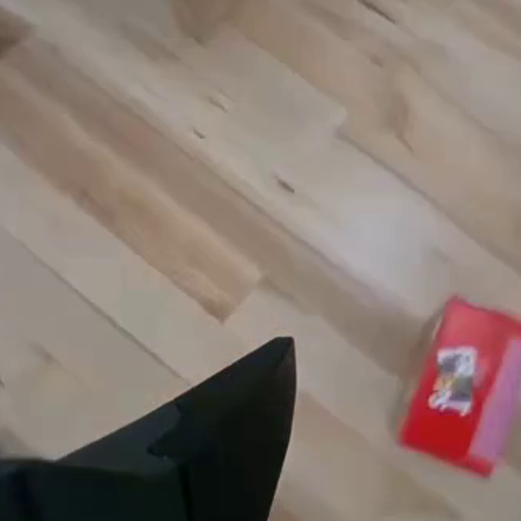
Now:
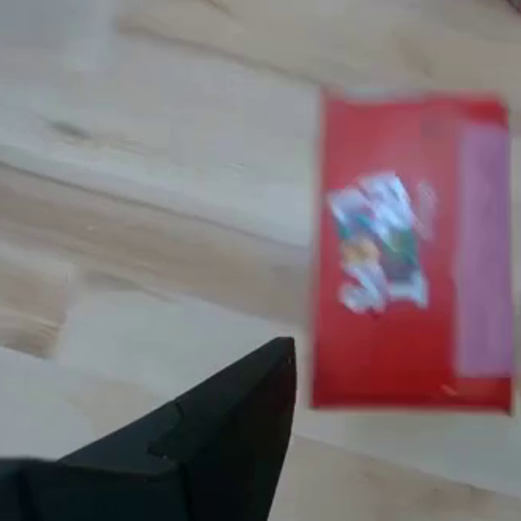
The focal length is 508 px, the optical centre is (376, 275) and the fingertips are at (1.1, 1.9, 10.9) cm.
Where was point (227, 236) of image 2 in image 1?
[353, 287]
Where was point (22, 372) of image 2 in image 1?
[206, 326]
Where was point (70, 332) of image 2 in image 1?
[240, 312]
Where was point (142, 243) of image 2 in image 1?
[302, 273]
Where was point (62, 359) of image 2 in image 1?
[231, 328]
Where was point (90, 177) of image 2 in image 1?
[286, 219]
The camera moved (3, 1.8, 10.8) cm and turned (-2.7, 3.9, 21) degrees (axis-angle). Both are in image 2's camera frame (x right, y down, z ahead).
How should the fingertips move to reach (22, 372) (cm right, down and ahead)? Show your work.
Same point in image 1: (206, 326)
Lens distortion: small
Without the rotation = (206, 326) rotated by (2.7, -3.9, -21) degrees = (195, 368)
Parallax in x = 195 − 22 = 173 px
Pixels from centre = 195 − 376 = -181 px
Depth = (focal length × move right − pixels from centre × move ahead) / parallax = (508 × 3 − (-181) × 10.8) / 173 = (1524 − (-1954.8)) / 173 = 3478.8 / 173 = 20.1 cm
Right of the camera ≈ -14.2 cm
Down from the camera ≈ 3.9 cm
From the fingertips = (right, down, depth) − fingertips = (-14.2, 3.9, 20.1) − (1.1, 1.9, 10.9) = (-15.3, 2.0, 9.2) cm
Between the fingers? no
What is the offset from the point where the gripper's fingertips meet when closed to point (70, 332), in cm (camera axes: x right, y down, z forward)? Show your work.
Same point in image 1: (240, 312)
Lens distortion: small
Without the rotation = (240, 312) rotated by (2.7, -3.9, -21) degrees = (222, 342)
Parallax in x = 222 − 70 = 152 px
Pixels from centre = 222 − 376 = -154 px
Depth = (focal length × move right − pixels from centre × move ahead) / parallax = (508 × 3 − (-154) × 10.8) / 152 = (1524 − (-1663.2)) / 152 = 3187.2 / 152 = 21.0 cm
Right of the camera ≈ -12.9 cm
Down from the camera ≈ 2.4 cm
From the fingertips = (right, down, depth) − fingertips = (-12.9, 2.4, 21.0) − (1.1, 1.9, 10.9) = (-14.0, 0.5, 10.1) cm
Between the fingers? no
